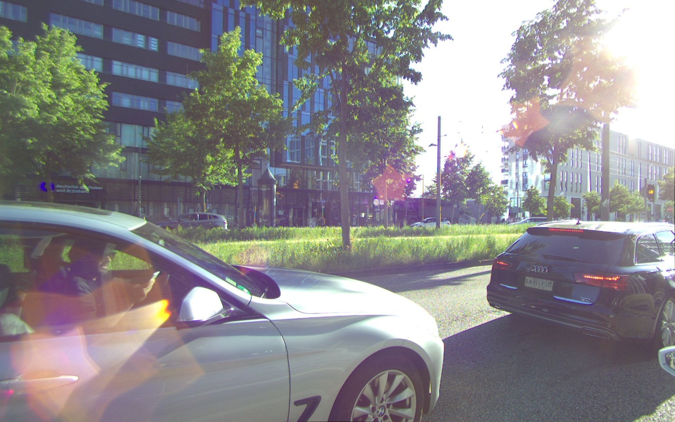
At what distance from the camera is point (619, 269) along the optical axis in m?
3.70

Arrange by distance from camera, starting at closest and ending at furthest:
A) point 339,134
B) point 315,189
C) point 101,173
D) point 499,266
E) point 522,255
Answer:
point 522,255
point 499,266
point 339,134
point 101,173
point 315,189

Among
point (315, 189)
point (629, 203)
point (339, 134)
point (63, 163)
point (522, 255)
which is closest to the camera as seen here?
point (522, 255)

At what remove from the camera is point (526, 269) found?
172 inches

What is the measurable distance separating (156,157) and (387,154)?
57.8 ft

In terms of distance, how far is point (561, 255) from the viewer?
4.02m

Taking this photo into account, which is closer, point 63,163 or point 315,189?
point 63,163

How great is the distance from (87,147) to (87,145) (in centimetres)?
177

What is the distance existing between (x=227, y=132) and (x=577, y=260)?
19458 millimetres

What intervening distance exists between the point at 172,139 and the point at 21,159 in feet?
32.9

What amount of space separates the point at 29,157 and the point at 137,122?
15942 mm

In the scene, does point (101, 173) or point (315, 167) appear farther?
point (315, 167)

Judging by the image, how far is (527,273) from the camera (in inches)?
165

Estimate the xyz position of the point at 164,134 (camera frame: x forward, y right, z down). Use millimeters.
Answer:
(26616, -13500, -5817)

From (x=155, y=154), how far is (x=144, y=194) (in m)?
14.5

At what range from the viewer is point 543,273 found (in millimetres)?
4174

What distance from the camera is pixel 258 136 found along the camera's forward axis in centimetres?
1893

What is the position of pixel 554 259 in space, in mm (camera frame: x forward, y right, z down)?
(4104, 2546, 524)

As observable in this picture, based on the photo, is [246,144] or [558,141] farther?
[246,144]

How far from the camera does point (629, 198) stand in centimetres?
7307

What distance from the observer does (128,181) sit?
37.9m

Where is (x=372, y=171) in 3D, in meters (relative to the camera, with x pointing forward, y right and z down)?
(23.27, 2.15, -2.72)

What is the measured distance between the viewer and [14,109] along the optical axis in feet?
50.4
